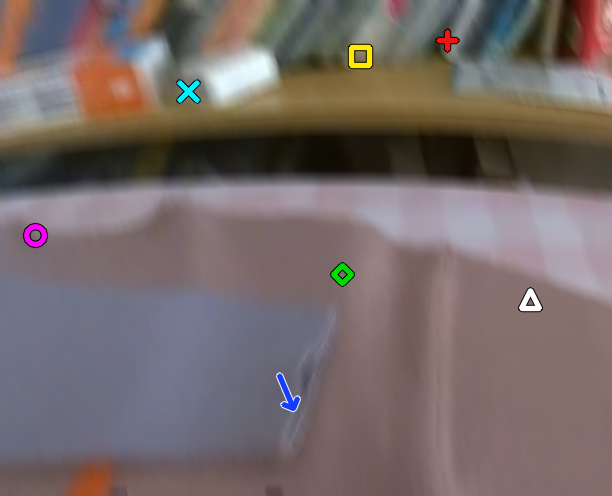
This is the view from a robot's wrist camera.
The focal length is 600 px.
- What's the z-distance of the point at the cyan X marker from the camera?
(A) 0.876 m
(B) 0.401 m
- B
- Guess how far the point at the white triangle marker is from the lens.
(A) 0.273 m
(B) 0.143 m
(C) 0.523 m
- A
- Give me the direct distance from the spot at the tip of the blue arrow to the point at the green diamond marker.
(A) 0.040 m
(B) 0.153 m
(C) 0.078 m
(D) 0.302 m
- C
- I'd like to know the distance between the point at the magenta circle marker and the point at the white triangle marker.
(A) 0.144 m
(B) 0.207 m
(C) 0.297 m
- C
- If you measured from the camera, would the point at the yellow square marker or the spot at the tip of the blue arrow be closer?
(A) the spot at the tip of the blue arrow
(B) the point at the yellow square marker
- A
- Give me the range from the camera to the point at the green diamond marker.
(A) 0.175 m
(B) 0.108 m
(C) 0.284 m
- C
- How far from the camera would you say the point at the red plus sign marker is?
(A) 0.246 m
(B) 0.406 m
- B
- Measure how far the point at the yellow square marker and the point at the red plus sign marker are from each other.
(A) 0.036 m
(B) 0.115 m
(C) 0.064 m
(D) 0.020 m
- C
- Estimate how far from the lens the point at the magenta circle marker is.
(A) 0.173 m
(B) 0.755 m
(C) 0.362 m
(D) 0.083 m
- C
